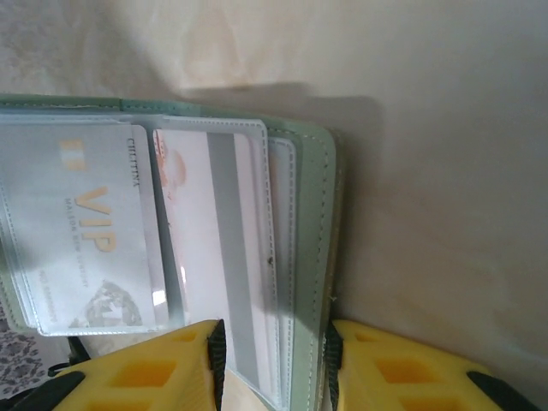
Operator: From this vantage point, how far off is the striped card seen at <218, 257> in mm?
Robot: I'd say 110 millimetres.
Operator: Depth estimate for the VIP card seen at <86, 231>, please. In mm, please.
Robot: Depth: 130 millimetres.
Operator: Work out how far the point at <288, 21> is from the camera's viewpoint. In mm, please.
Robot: About 81 millimetres.
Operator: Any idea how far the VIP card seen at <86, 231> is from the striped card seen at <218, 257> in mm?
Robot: 59 millimetres
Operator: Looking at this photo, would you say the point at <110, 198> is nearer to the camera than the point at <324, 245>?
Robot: Nope
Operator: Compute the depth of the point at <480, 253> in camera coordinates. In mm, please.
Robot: About 63 millimetres.
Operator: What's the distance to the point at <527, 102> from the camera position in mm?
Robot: It's 52 millimetres away.
